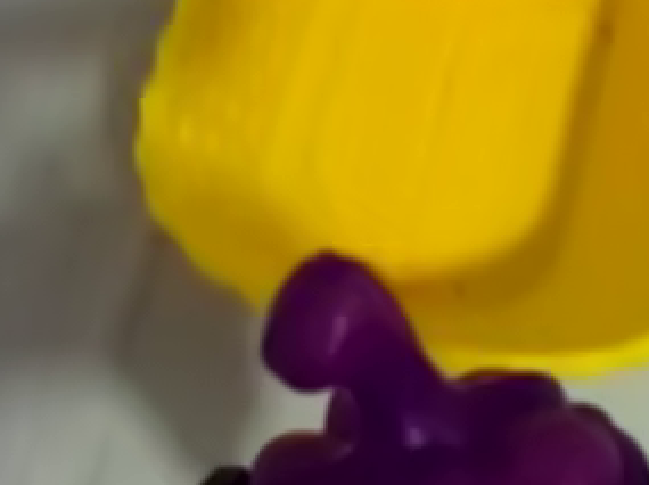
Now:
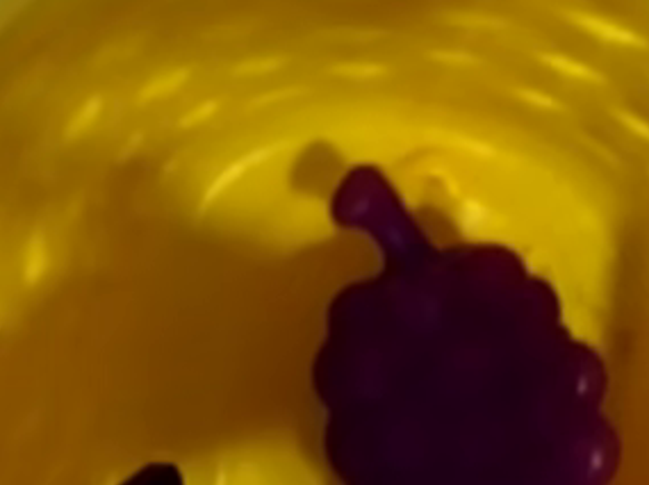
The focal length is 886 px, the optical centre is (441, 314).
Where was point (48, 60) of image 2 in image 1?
out of view
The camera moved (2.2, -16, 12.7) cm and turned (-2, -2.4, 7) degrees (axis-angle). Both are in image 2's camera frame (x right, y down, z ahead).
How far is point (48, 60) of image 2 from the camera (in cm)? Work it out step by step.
Same point in image 1: out of view, so can't triangulate
Depth ~ 14.1 cm
